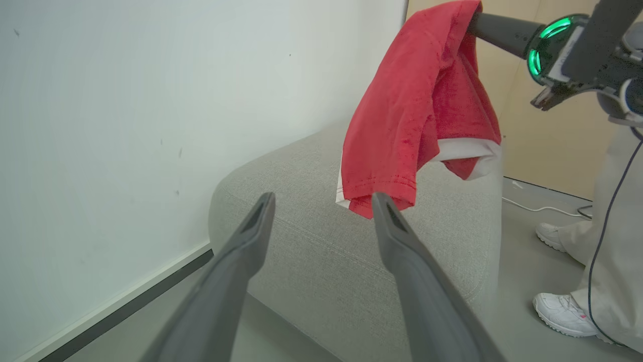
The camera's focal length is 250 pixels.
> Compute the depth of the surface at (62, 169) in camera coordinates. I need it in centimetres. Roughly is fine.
~40 cm
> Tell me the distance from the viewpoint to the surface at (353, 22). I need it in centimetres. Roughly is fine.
~96 cm
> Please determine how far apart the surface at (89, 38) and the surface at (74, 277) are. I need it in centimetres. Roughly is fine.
~45 cm
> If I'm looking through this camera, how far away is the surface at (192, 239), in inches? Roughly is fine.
~26 in
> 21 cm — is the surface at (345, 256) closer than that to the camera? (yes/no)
no
